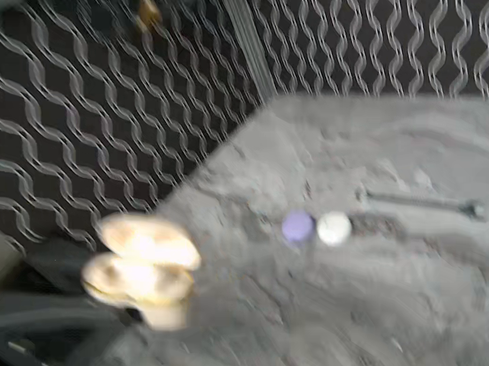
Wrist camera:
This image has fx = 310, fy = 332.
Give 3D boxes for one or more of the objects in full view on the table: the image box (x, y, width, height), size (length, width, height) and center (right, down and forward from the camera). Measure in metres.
- white round object: [317, 212, 35, 34]; [0.045, 0.041, 0.022]; [0.129, 0.067, 0.433] m
- purple round object: [282, 210, 33, 33]; [0.046, 0.041, 0.020]; [0.083, 0.069, 0.466] m

